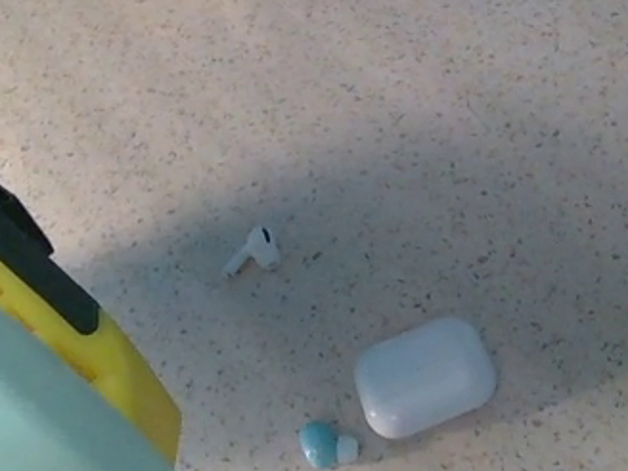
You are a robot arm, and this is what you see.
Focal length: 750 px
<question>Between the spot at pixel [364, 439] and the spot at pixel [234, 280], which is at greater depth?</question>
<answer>spot at pixel [234, 280]</answer>
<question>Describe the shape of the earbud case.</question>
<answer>rounded rectangle</answer>
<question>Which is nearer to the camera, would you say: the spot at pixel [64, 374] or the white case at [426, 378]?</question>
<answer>spot at pixel [64, 374]</answer>
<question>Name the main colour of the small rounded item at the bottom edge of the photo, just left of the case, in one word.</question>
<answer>blue</answer>
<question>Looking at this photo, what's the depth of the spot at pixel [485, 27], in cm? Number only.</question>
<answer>44.2</answer>
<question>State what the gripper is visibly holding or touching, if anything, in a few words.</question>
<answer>nothing visible</answer>
